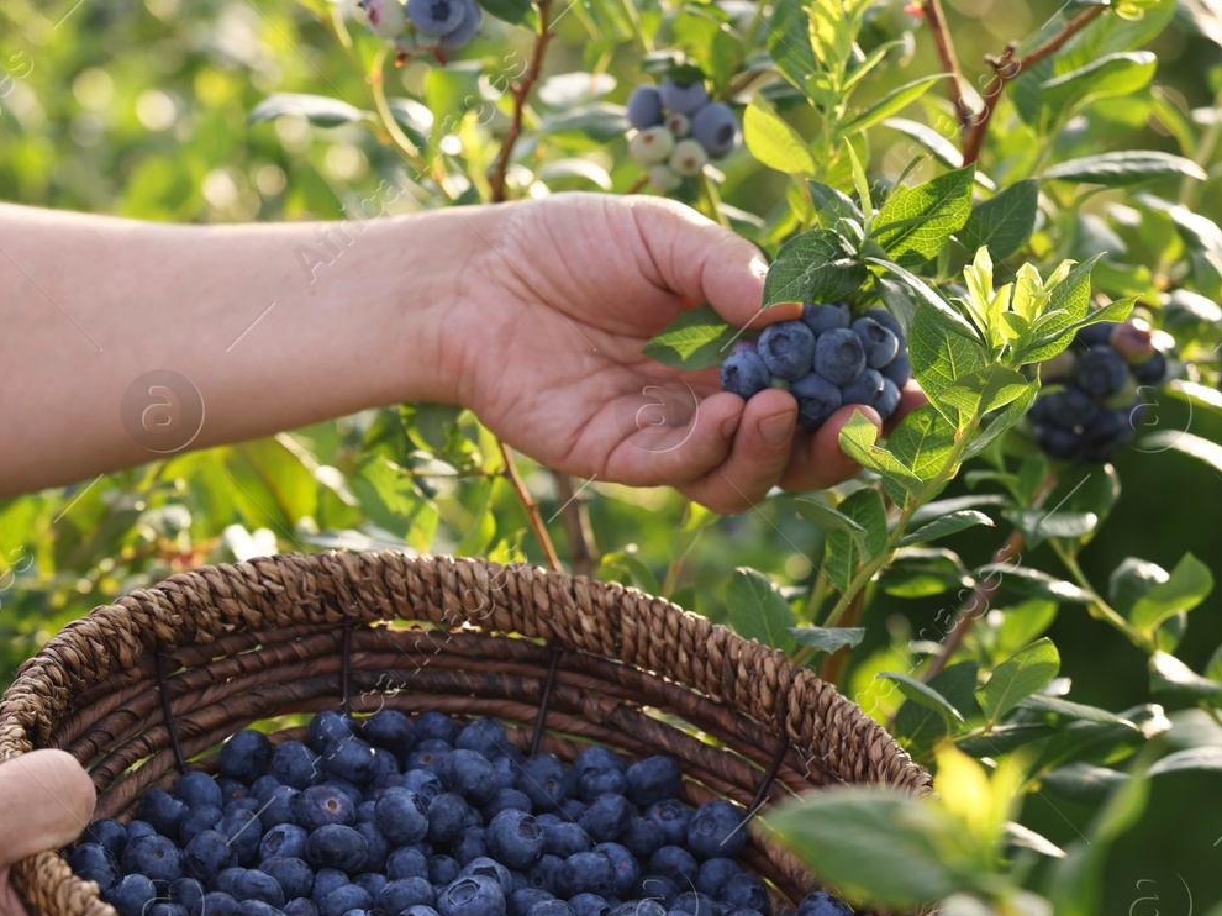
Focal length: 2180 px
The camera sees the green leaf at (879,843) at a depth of 45 centimeters.
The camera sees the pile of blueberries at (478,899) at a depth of 75 centimeters.
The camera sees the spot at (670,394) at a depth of 83 centimeters.
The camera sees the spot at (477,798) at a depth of 81 centimeters.
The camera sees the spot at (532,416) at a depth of 84 centimeters.
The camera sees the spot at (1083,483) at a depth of 80 centimeters.
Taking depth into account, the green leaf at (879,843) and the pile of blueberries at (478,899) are 30 centimeters apart.
